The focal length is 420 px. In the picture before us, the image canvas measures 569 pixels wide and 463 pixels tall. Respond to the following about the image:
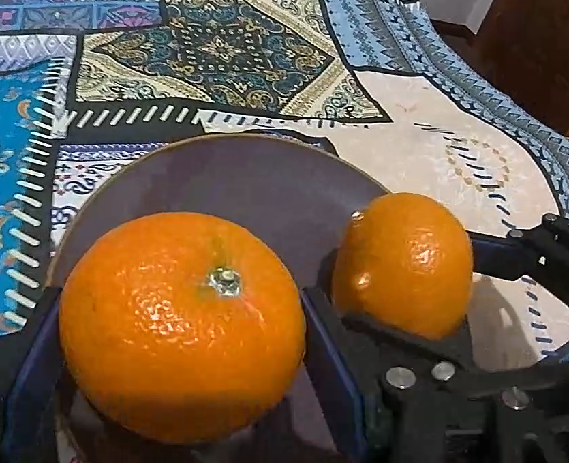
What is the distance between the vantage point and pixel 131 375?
8.0 centimetres

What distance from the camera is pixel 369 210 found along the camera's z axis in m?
0.165

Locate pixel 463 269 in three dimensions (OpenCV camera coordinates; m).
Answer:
(0.071, 0.016, 0.153)

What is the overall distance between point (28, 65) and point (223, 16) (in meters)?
0.182

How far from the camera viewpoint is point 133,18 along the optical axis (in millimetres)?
316

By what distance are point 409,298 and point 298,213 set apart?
8.3 centimetres

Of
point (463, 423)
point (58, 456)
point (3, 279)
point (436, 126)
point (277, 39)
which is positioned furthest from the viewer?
point (277, 39)

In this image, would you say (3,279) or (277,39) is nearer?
(3,279)

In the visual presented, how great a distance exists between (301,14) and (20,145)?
0.990 ft

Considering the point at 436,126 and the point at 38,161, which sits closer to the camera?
the point at 38,161

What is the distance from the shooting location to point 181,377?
0.081m

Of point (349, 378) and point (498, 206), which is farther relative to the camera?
point (498, 206)

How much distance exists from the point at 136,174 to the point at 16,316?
82 mm

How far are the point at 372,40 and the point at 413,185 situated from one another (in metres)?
0.211

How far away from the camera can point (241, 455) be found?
143 millimetres

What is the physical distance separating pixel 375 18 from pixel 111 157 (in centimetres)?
35.7

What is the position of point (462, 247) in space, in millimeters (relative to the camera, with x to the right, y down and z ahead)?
(71, 8, 155)

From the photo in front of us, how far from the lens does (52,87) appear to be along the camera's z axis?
226 mm

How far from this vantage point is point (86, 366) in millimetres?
82

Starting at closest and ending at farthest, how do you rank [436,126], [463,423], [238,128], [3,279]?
1. [463,423]
2. [3,279]
3. [238,128]
4. [436,126]

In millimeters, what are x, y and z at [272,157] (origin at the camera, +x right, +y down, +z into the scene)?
(-6, -38, 216)

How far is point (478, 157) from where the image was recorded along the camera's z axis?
28.4 cm

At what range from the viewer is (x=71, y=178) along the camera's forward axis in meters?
0.183
